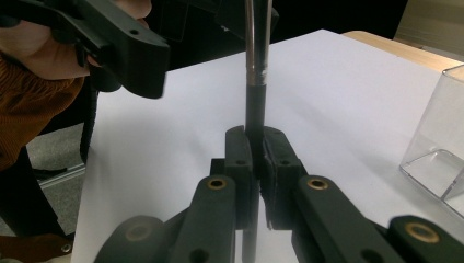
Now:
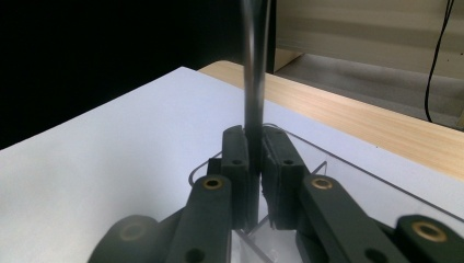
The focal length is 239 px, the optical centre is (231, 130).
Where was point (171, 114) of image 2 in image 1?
[323, 64]
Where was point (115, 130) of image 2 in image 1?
[274, 68]
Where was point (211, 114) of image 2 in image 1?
[365, 70]
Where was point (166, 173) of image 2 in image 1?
[331, 104]
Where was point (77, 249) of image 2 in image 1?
hidden
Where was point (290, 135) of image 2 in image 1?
[456, 97]
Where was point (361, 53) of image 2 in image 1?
out of view
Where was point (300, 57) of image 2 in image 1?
hidden
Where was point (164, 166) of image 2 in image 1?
[327, 99]
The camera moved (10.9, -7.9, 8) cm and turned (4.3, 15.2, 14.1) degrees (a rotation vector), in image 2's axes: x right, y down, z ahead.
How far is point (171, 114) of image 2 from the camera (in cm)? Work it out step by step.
In image 1: (323, 64)
Lens distortion: small
Corrected for the turn = (323, 64) rotated by (-4.3, -15.2, -14.1) degrees = (240, 74)
Disparity in x = 240 - 171 = 69 px
Pixels from centre = 240 - 231 = 9 px
Depth = (focal length * move right - pixels from centre * move ahead) / disparity = (239 * 10.9 - 9 * 8) / 69 = (2605.1 - 72) / 69 = 2533.1 / 69 = 36.7 cm
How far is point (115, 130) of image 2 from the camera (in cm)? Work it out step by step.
In image 1: (274, 68)
Lens distortion: small
Corrected for the turn = (274, 68) rotated by (-4.3, -15.2, -14.1) degrees = (197, 86)
Disparity in x = 197 - 115 = 82 px
Pixels from centre = 197 - 231 = -34 px
Depth = (focal length * move right - pixels from centre * move ahead) / disparity = (239 * 10.9 - (-34) * 8) / 82 = (2605.1 - (-272)) / 82 = 2877.1 / 82 = 35.1 cm
